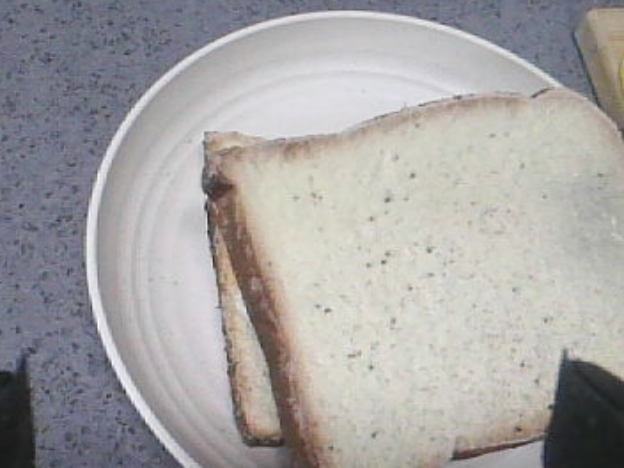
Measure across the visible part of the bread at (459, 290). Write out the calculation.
Actual size ≈ 10.3 cm
Opposite edges: (402, 112), (510, 444)
Size in pixels = √((510 - 402)² + (444 - 112)²) = 349 px
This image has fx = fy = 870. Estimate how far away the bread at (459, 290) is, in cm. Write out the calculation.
Distance from the camera = focal length × actual size / size in pixels = 870 × 10.3 / 349 = 25.7 cm
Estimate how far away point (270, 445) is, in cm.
26.5
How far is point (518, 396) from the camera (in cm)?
25.3
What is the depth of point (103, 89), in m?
0.330
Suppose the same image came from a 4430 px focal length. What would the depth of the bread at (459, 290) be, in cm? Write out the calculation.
Distance from the camera = focal length × actual size / size in pixels = 4430 × 10.3 / 349 = 130.7 cm
